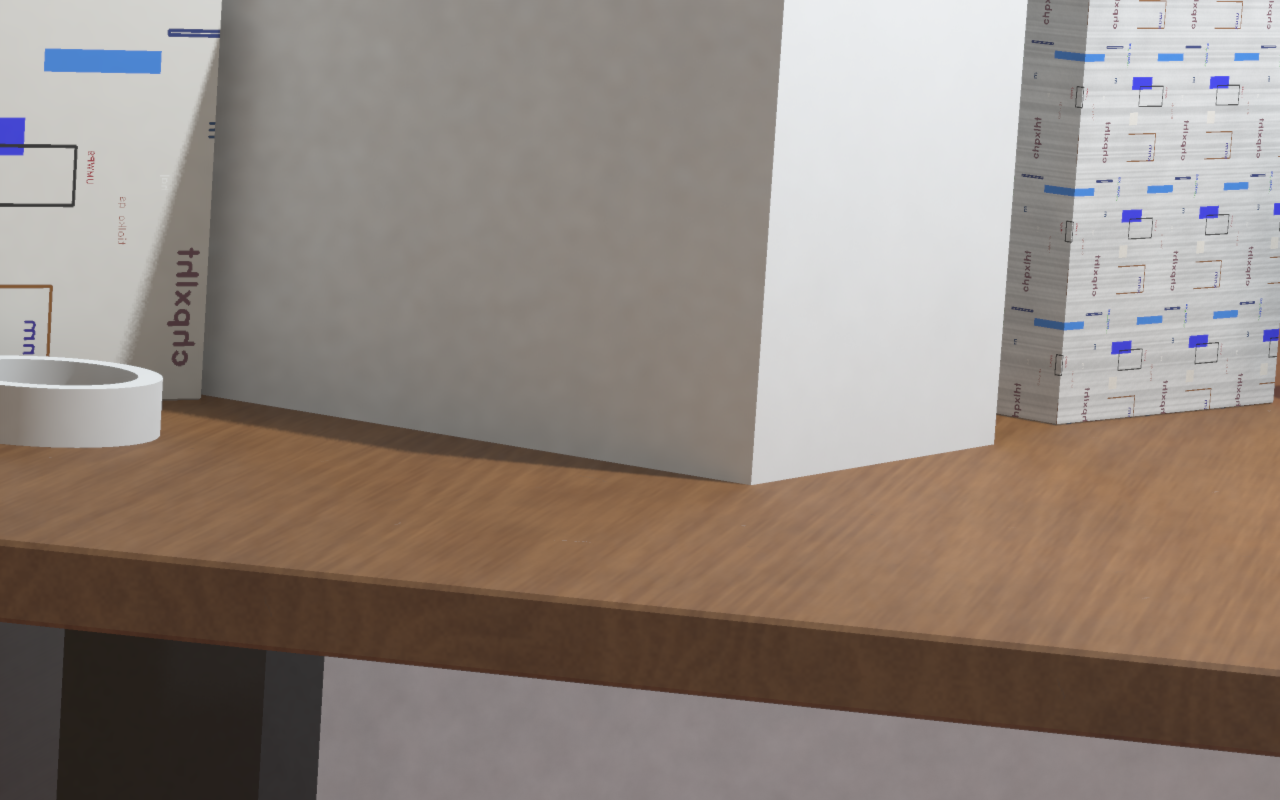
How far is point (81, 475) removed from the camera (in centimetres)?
184.4

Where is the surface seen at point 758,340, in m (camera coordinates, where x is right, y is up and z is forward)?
(0.048, 0.024, 1.924)

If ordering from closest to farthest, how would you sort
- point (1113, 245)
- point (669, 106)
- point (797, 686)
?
point (797, 686) < point (669, 106) < point (1113, 245)

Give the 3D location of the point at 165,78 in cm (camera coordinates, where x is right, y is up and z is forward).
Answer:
(-20.5, 13.9, 204.0)

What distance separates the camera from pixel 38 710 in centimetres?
319.4

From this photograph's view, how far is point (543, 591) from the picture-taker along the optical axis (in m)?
1.656

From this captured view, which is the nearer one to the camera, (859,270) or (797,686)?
(797,686)

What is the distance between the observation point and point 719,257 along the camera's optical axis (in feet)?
6.338

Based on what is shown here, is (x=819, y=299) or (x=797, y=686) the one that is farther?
(x=819, y=299)

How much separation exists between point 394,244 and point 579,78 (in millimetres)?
121

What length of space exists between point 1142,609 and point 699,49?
35.4cm

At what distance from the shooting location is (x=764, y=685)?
64.39 inches

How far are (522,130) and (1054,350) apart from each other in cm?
31.7

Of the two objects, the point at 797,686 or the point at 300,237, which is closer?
the point at 797,686

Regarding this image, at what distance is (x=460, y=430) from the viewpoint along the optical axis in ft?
6.601

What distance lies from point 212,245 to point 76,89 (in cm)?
10.4

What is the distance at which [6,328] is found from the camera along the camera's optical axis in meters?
2.016

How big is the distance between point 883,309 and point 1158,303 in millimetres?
257

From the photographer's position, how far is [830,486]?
1942mm

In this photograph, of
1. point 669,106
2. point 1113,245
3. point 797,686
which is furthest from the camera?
point 1113,245

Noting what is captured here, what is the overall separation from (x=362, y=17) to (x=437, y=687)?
2783 millimetres

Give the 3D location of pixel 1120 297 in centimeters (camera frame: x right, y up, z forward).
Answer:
(22.3, 4.8, 219.4)

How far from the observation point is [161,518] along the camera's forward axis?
1.757 metres
